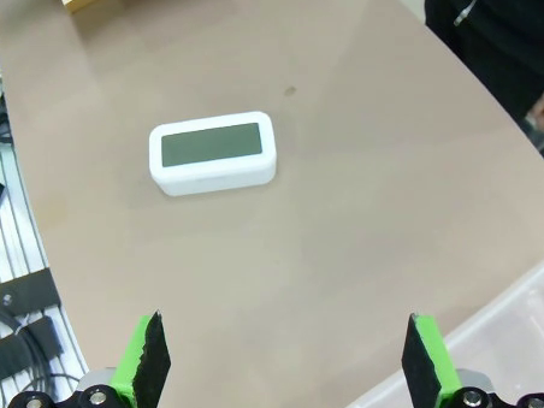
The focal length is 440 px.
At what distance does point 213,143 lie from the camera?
0.420 meters

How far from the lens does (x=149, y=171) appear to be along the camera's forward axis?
1.506 feet

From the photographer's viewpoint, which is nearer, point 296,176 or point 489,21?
point 296,176

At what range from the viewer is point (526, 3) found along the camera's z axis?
0.459 m

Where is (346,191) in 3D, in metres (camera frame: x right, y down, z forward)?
(0.073, -0.012, 0.429)

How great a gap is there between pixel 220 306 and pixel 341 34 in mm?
353

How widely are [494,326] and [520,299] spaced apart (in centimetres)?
3.9

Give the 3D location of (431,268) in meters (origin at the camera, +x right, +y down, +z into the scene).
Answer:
(0.150, 0.060, 0.390)

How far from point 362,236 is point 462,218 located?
10.4cm

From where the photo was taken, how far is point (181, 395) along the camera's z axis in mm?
364

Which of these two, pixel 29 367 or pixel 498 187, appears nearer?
pixel 498 187

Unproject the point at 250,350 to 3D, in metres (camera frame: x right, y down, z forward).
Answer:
(-0.018, 0.131, 0.377)

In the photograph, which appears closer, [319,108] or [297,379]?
[297,379]

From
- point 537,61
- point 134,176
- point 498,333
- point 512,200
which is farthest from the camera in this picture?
point 537,61

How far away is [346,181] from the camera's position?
0.434 metres

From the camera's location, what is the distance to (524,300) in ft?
1.209

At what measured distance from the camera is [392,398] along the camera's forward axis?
344 millimetres

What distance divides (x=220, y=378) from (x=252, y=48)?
37.6 cm

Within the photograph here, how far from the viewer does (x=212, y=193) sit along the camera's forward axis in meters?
0.442

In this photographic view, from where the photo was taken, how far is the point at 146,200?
44.6 centimetres

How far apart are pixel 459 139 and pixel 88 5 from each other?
0.557 meters

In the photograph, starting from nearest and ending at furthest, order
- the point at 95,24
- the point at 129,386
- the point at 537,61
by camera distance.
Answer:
the point at 129,386 < the point at 537,61 < the point at 95,24

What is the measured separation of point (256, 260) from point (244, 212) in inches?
2.00
